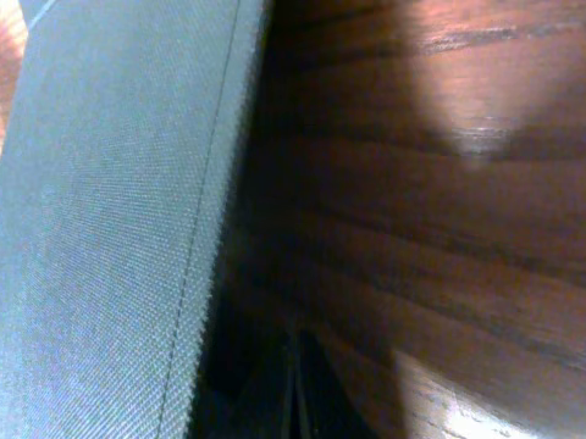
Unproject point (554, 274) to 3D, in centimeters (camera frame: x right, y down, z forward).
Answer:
(4.0, 0.8, 6.0)

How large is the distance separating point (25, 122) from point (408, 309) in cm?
17.1

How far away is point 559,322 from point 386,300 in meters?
0.033

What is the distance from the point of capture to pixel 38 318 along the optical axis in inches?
4.54

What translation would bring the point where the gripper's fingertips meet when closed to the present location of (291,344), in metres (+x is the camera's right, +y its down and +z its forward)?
(0.000, -0.008, -0.012)

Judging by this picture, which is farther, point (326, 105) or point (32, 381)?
point (32, 381)

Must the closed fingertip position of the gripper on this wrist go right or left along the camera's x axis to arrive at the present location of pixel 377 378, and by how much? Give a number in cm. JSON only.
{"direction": "right", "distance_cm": 2.1}

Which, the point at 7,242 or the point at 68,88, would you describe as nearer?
the point at 68,88

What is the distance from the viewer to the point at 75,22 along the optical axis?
139 millimetres

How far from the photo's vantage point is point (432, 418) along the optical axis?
87 mm

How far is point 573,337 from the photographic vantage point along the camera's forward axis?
6.1 centimetres

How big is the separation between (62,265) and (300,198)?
0.226 feet

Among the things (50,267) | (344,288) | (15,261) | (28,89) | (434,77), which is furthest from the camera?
(28,89)

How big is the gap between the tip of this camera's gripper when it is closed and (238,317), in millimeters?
45

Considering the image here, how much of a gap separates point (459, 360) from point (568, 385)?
0.059 ft

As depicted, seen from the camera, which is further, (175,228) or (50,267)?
(50,267)

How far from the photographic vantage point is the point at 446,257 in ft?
0.238

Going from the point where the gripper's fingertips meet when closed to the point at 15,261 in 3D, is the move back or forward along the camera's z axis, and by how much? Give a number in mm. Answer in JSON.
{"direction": "forward", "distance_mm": 46}

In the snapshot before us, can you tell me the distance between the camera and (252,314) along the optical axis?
128mm

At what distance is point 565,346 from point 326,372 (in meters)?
0.039

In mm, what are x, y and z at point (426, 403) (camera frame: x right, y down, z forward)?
(30, 41, 87)

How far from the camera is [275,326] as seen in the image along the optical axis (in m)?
0.121

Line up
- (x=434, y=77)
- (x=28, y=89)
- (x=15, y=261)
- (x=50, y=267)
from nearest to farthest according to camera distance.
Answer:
(x=434, y=77)
(x=50, y=267)
(x=15, y=261)
(x=28, y=89)

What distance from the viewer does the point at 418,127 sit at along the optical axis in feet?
0.225

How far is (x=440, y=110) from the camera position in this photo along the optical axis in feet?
0.214

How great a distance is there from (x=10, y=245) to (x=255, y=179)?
0.110 metres

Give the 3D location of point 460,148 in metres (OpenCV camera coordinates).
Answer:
(0.027, -0.012, 0.065)
